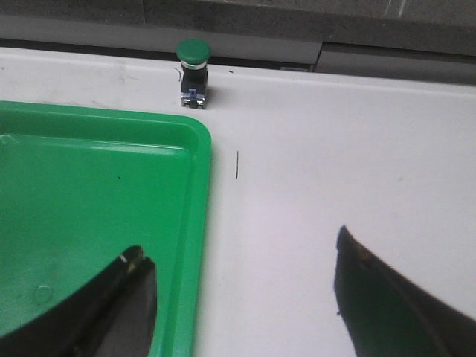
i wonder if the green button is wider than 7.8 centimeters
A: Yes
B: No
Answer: B
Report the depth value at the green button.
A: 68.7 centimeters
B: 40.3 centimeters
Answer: B
